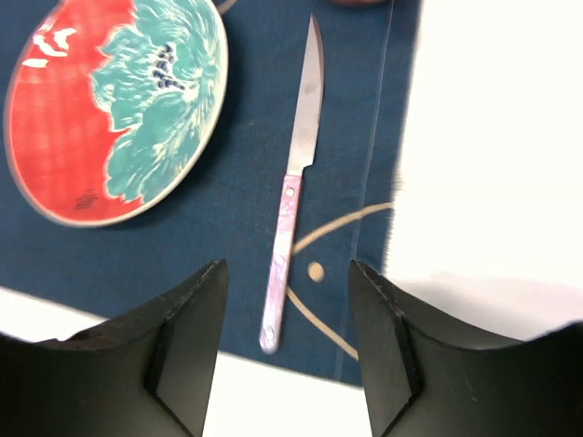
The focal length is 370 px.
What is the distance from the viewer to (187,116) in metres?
0.27

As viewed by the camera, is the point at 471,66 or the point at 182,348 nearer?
the point at 182,348

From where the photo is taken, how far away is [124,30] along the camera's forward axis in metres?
0.31

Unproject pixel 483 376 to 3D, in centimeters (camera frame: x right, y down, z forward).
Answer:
(2.5, 2.1, 4.8)

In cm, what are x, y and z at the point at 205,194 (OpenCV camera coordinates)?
(-6.4, -1.8, 27.1)

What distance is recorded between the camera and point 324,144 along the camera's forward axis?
9.80 inches

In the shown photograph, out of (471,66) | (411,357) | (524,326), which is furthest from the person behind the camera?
(471,66)

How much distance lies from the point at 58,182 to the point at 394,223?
0.27 meters

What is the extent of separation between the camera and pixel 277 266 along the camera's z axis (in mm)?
244

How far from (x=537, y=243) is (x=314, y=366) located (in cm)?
14.9

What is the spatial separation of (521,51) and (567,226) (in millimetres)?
109

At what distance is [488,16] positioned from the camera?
0.23 meters

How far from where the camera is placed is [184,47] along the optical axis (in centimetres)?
28.4

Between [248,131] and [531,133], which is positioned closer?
[531,133]

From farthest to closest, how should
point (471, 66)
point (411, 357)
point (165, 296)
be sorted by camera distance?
1. point (471, 66)
2. point (165, 296)
3. point (411, 357)

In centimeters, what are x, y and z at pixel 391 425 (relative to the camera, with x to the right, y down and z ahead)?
(2.4, 5.0, 8.8)

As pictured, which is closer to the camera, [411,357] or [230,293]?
[411,357]

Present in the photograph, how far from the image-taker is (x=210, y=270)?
0.13 meters

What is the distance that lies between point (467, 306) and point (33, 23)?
0.46 meters

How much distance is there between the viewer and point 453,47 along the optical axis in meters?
0.23

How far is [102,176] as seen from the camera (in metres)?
0.29

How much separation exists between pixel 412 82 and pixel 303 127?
0.08 metres

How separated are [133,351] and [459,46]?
25.5 centimetres
